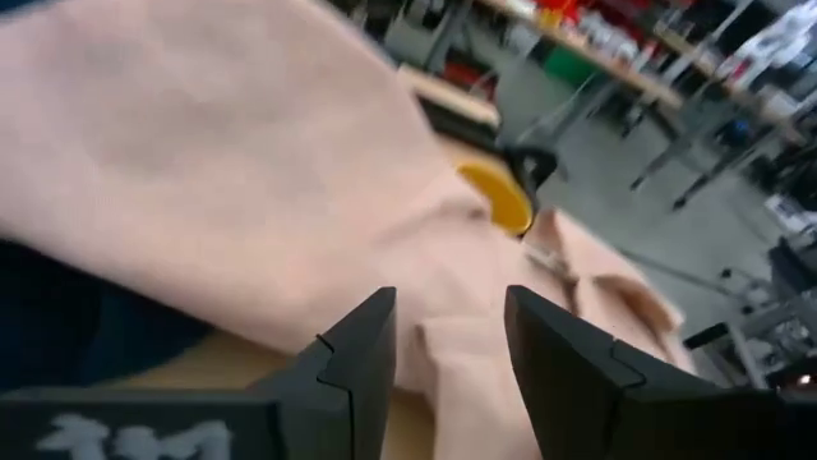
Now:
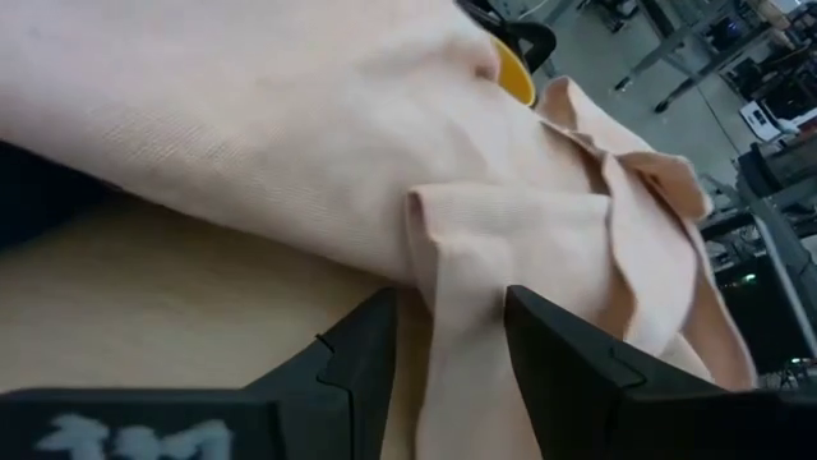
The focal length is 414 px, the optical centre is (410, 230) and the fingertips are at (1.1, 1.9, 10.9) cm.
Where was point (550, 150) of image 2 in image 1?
[533, 277]
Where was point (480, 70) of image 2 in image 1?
[474, 213]
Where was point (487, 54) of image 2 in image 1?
[475, 203]
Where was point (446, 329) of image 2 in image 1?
[447, 425]
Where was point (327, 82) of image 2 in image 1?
[352, 253]
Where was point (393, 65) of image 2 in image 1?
[402, 231]
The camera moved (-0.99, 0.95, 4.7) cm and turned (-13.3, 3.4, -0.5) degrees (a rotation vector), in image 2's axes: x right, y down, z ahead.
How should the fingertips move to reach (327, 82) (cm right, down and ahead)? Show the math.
Match in image 1: (352, 253)
Lens distortion: small
With the camera's turn undone = (352, 253) rotated by (13.3, -3.4, 0.5) degrees = (326, 155)
Shift in y = 155 - 82 = 73 px
Pixels from centre = 155 - 230 = -75 px
Depth = (focal length * move down - pixels from centre * move ahead) / shift = (414 * 0.95 - (-75) * 4.7) / 73 = (393.3 - (-352.5)) / 73 = 745.8 / 73 = 10.2 cm
Right of the camera = (x - centre x) * depth / focal length = (327 - 410) * 10.2 / 414 = -2.0 cm
Down from the camera = (y - centre y) * depth / focal length = (82 - 230) * 10.2 / 414 = -3.6 cm
Offset = (right, down, depth) - fingertips = (-2.0, -3.6, 10.2) - (1.1, 1.9, 10.9) = (-3.1, -5.5, -0.7) cm
Between the fingers? no
